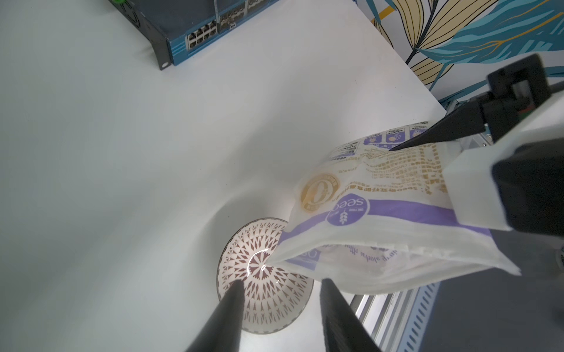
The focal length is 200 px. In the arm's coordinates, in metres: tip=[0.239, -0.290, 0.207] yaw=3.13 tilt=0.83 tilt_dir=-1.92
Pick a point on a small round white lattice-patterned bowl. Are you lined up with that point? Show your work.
Small round white lattice-patterned bowl: at (277, 290)
Going straight down, the gripper lands at: (236, 258)
Gap right in the picture ≈ 0.055 m
Gap up in the picture ≈ -0.038 m
Picture right, in the arm's axes = (cos(yaw), sin(yaw)) = (cos(3.13), sin(3.13)) = (-1.000, 0.012)
Picture up, in the arm's axes = (-sin(yaw), cos(yaw)) = (-0.012, -1.000)
Move = gap right × picture right + gap up × picture up = 0.055 × (-1.000, 0.012) + (-0.038) × (-0.012, -1.000) = (-0.055, 0.039) m
Target = tip + move = (0.239, -0.290) + (-0.055, 0.039) = (0.184, -0.251) m
Length of the move = √((-0.055)² + 0.039²) = 0.067 m
Lined up (within 0.02 m)? 0.067 ≥ 0.02, so no
